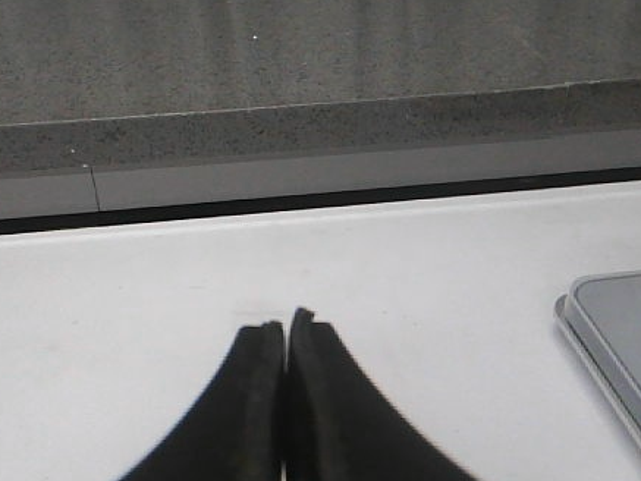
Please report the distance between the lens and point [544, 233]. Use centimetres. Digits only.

56.3

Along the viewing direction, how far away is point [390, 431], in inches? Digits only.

3.4

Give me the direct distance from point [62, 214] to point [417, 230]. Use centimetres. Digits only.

28.3

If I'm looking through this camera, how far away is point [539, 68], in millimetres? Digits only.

587

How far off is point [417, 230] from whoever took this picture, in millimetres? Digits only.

568

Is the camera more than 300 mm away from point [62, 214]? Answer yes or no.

Yes

